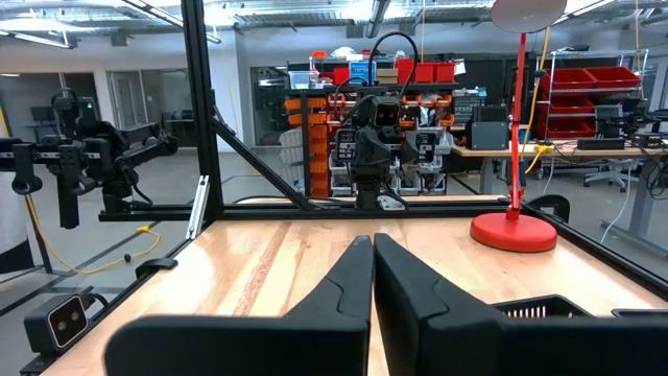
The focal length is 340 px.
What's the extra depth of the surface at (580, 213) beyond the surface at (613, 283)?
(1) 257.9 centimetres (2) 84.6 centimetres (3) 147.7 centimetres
1
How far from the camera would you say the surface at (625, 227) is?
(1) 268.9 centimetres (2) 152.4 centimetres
1
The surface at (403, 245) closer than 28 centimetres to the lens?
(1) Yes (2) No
2
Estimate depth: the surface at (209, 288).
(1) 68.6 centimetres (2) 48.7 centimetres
2
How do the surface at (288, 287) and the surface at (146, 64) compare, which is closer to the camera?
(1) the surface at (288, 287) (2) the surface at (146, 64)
1
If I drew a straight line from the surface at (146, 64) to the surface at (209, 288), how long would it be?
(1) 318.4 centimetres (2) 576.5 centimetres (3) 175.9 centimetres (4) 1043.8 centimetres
2
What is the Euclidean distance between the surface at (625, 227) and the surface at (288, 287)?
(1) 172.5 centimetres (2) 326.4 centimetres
2
